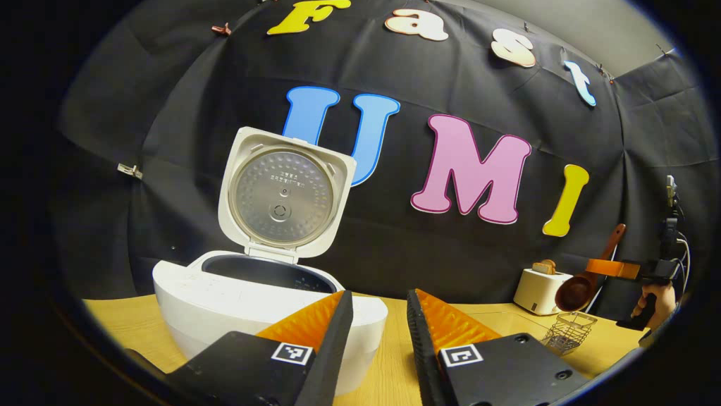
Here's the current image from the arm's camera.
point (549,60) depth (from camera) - 48 centimeters.
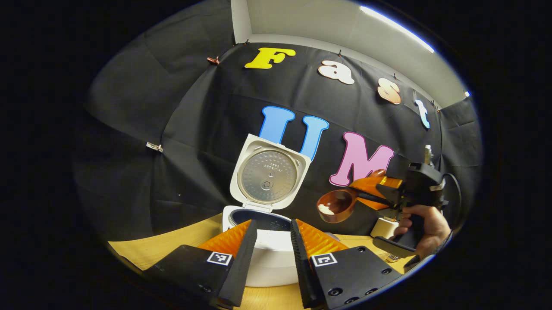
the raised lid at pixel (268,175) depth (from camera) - 44 centimeters.
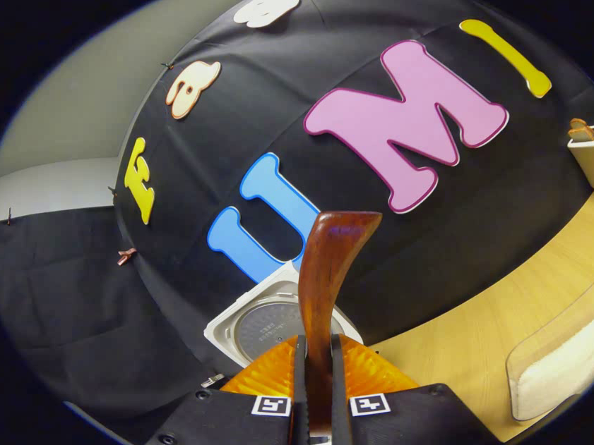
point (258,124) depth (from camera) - 47 centimeters.
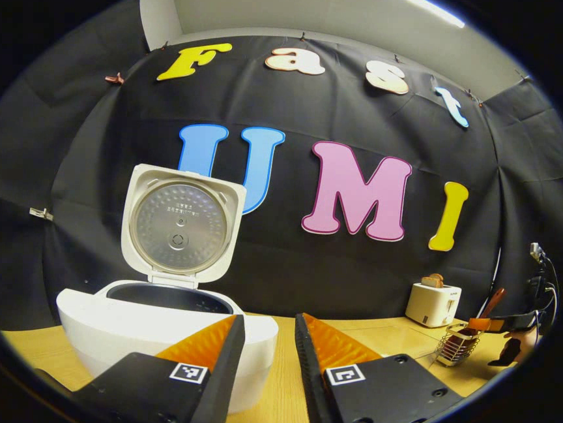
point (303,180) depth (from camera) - 59 centimeters.
